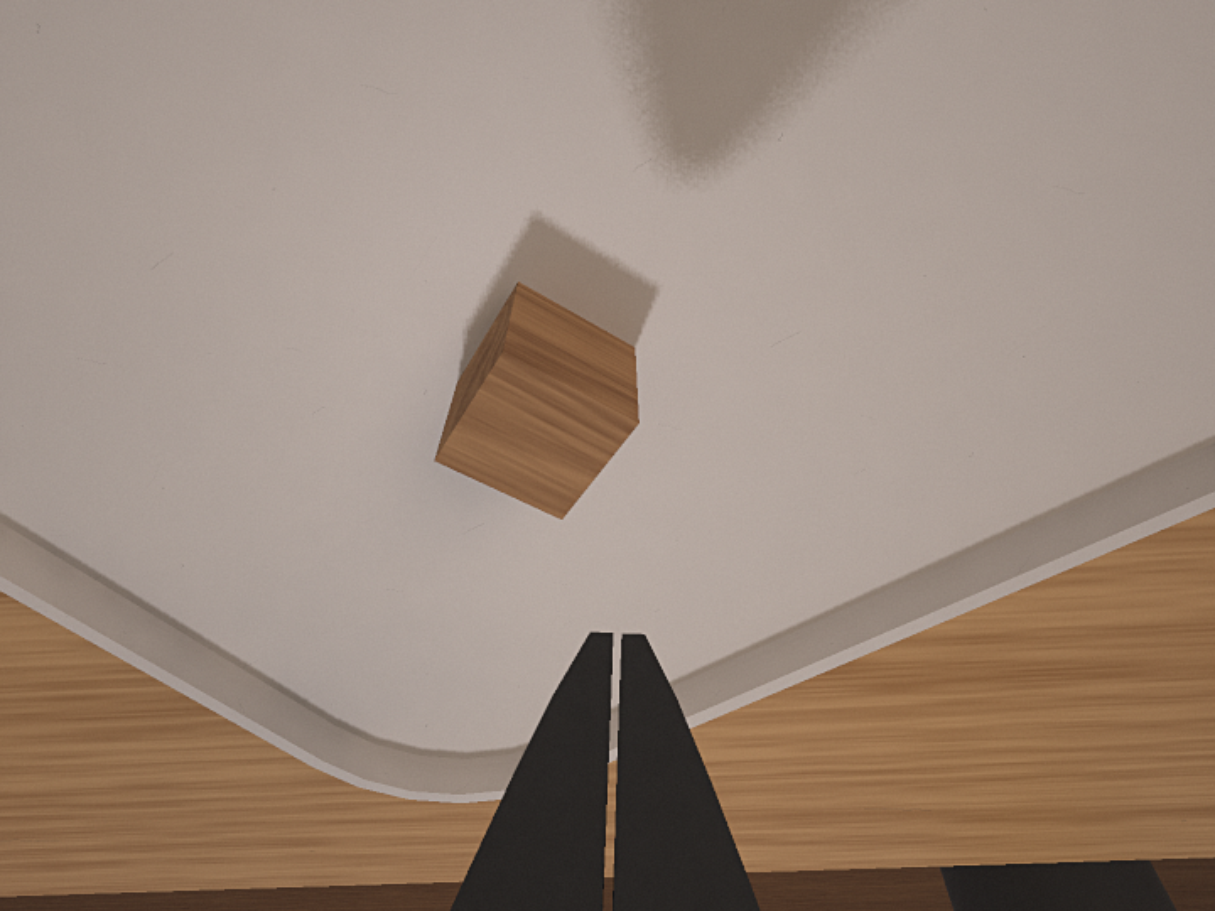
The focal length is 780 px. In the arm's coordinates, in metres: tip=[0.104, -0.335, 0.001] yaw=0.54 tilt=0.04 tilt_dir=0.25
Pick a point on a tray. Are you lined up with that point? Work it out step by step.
Tray: pixel (685, 179)
Where the gripper would land: (614, 421)
Gap right in the image: about 0.012 m
Gap up in the image: about 0.036 m
Image right, in the arm's axes = (cos(yaw), sin(yaw)) = (cos(0.54), sin(0.54)) = (0.858, 0.514)
Image up, in the arm's axes = (-sin(yaw), cos(yaw)) = (-0.514, 0.858)
Move = gap right * image right + gap up * image up = 0.012 * (0.858, 0.514) + 0.036 * (-0.514, 0.858) = (-0.008, 0.037) m
Target = tip + move = (0.104, -0.335) + (-0.008, 0.037) = (0.096, -0.298) m
Length of the move = sqrt((-0.008)^2 + 0.037^2) = 0.038 m
Lined up (within 0.02 m)? 0.038 >= 0.02, so no
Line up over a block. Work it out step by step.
Block: pixel (540, 404)
Where the gripper would land: (614, 421)
Gap right in the image: about -0.014 m
Gap up in the image: about 0.005 m
Image right, in the arm's axes = (cos(yaw), sin(yaw)) = (cos(0.54), sin(0.54)) = (0.858, 0.514)
Image up, in the arm's axes = (-sin(yaw), cos(yaw)) = (-0.514, 0.858)
Move = gap right * image right + gap up * image up = -0.014 * (0.858, 0.514) + 0.005 * (-0.514, 0.858) = (-0.015, -0.003) m
Target = tip + move = (0.104, -0.335) + (-0.015, -0.003) = (0.089, -0.338) m
Length of the move = sqrt((-0.015)^2 + (-0.003)^2) = 0.015 m
Lined up before moving (within 0.02 m)? 0.015 < 0.02, so yes
